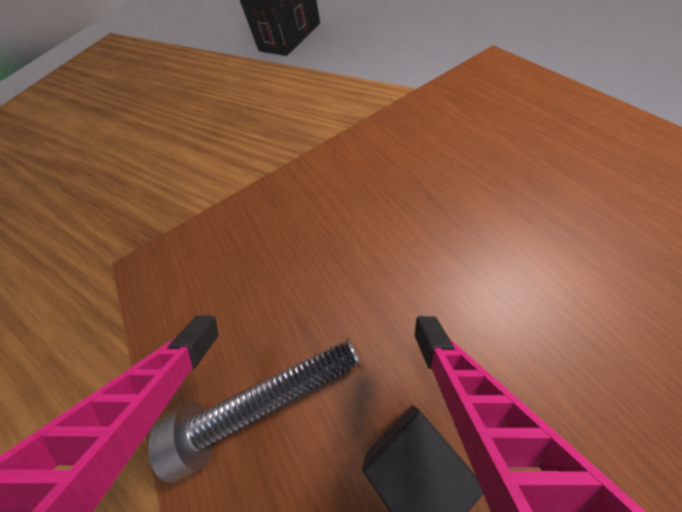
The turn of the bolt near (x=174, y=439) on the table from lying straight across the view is 25°.
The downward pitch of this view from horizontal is 62°.
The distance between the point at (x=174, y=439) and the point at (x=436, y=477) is 110 mm.
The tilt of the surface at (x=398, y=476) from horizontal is 0°.
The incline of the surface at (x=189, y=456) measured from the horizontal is 90°.
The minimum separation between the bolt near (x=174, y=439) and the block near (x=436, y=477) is 29 mm.
